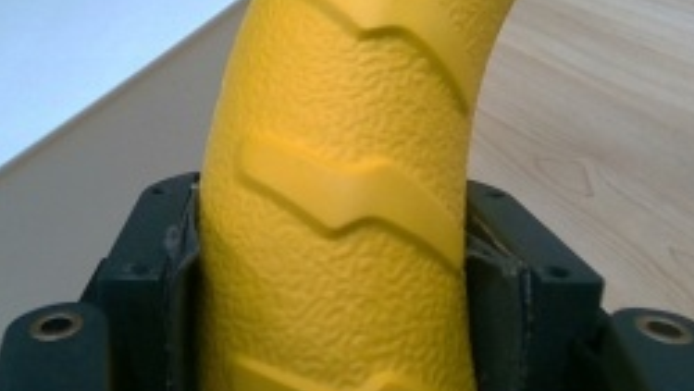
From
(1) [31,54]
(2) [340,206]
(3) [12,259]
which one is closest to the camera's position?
(2) [340,206]

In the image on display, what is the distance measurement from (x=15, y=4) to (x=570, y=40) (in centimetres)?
30.2

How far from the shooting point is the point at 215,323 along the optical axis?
7.3 centimetres

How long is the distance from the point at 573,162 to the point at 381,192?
0.815 ft

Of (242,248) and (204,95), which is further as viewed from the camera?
(204,95)

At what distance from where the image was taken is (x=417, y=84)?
73 mm

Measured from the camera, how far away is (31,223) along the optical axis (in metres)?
0.203

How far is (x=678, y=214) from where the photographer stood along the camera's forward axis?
268 millimetres

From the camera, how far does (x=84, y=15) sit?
0.328 meters

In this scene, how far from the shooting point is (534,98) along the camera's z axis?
0.324 meters

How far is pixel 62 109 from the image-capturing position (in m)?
0.345

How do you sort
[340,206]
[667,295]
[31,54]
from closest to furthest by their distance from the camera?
[340,206], [667,295], [31,54]

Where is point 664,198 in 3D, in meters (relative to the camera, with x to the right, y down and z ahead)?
(0.133, 0.001, 0.274)

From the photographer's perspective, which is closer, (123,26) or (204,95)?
(204,95)

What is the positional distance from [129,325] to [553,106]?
286 mm

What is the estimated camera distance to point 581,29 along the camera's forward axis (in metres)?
0.345

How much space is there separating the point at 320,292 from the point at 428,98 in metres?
0.027

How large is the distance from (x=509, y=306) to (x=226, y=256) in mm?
35

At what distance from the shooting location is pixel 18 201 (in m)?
0.196

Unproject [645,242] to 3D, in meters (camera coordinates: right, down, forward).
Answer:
(0.121, 0.019, 0.264)

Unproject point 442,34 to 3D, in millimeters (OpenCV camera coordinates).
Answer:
(11, -20, 75)

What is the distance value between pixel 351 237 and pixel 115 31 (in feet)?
1.062

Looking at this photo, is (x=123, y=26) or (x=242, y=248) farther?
(x=123, y=26)
